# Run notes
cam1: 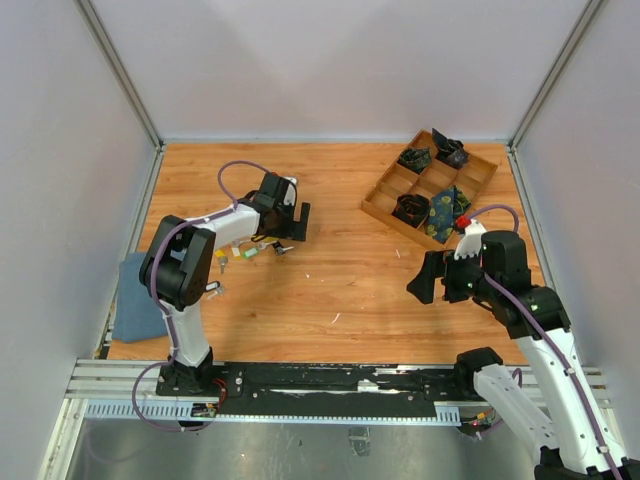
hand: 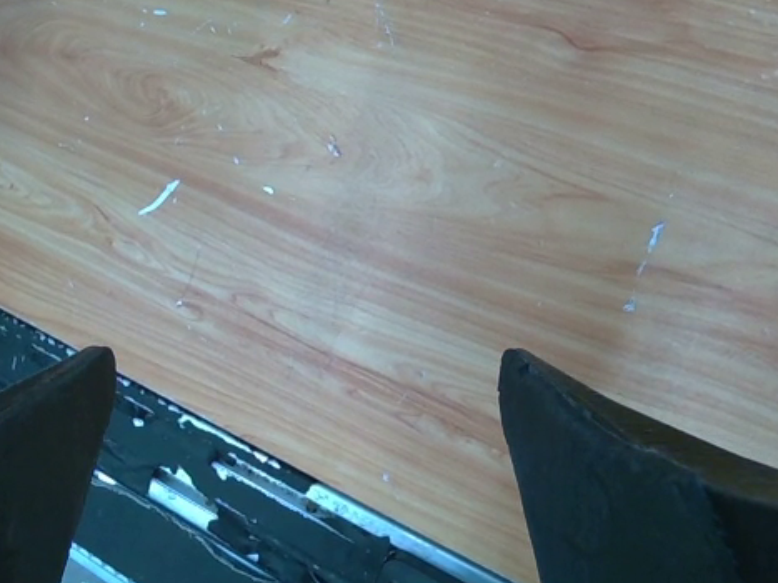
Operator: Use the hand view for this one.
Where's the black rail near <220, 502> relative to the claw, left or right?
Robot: Left.
